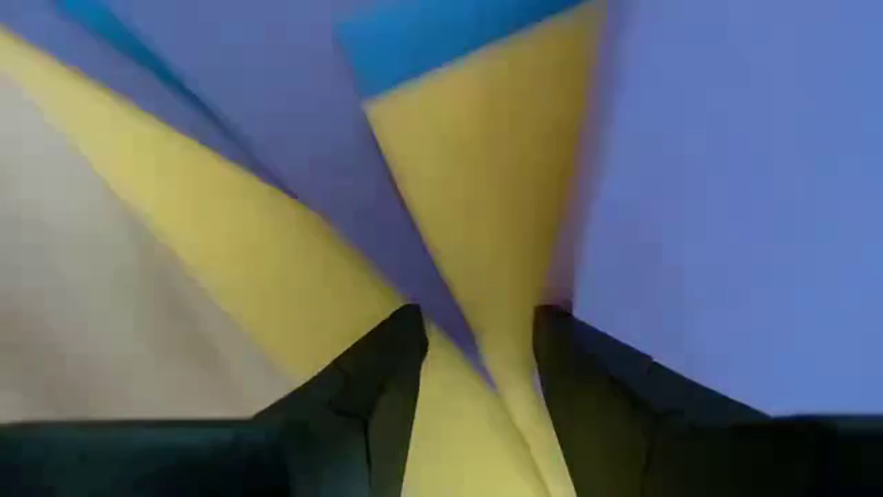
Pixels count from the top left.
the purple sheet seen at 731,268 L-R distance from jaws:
Right by 0.076 m
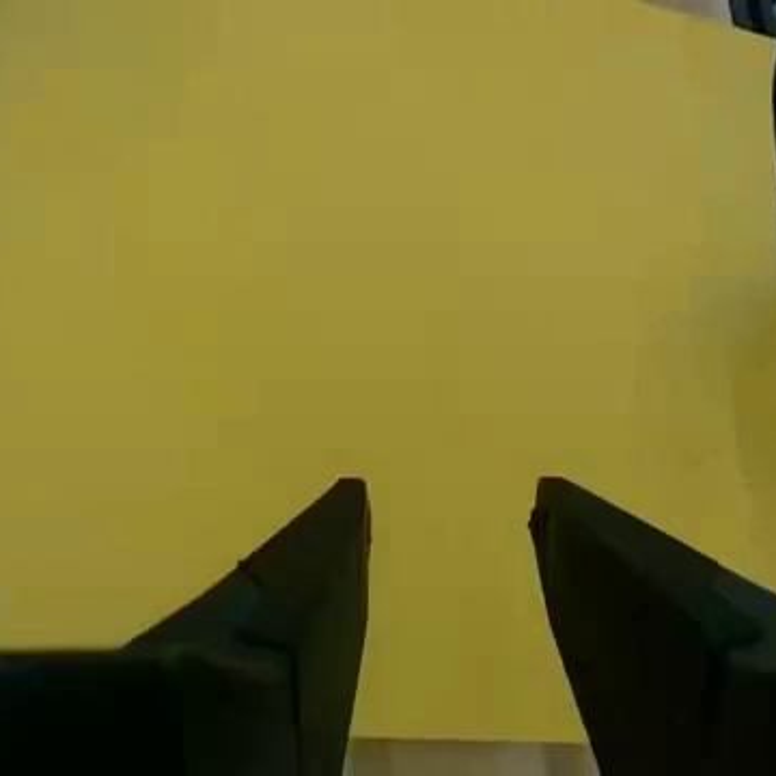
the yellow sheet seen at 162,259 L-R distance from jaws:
Left by 0.069 m
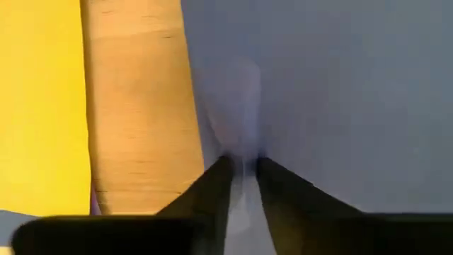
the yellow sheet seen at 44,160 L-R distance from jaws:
Left by 0.097 m
